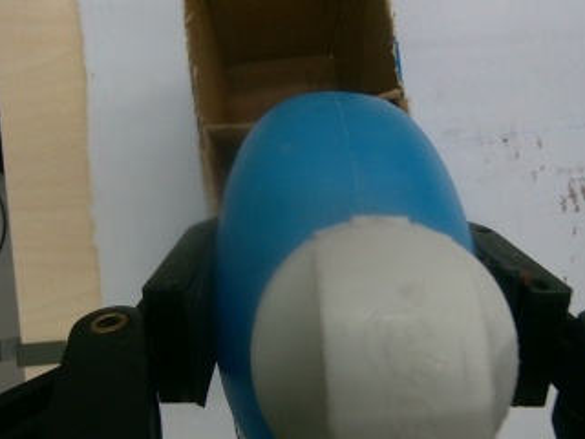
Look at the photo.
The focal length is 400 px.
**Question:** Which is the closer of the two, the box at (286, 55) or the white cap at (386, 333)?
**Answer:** The white cap, I think.

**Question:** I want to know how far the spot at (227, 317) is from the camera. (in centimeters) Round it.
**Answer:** Looks like 8 cm.

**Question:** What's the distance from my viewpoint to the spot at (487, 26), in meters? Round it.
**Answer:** It's 0.36 m away.

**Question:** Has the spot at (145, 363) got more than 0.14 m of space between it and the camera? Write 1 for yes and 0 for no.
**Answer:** 0

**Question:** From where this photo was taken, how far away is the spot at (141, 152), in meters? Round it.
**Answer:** 0.36 m.

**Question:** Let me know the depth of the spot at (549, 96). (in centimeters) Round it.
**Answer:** Its depth is about 36 cm.

